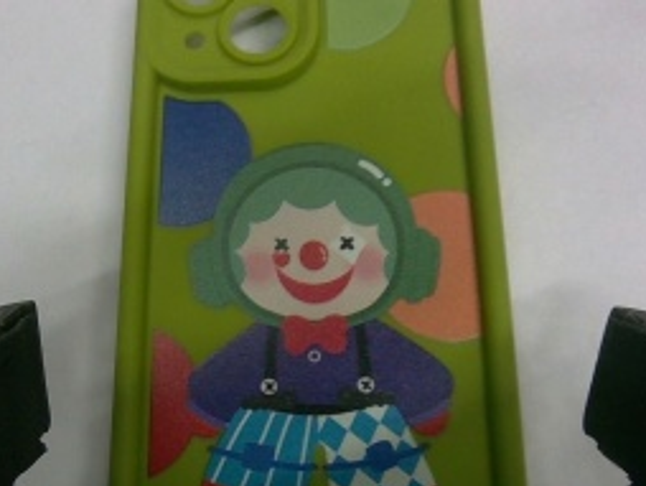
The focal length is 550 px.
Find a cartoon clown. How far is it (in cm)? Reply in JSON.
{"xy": [321, 385], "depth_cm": 10.5}
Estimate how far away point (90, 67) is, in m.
0.133
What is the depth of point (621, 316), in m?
0.078
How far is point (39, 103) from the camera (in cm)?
13.2
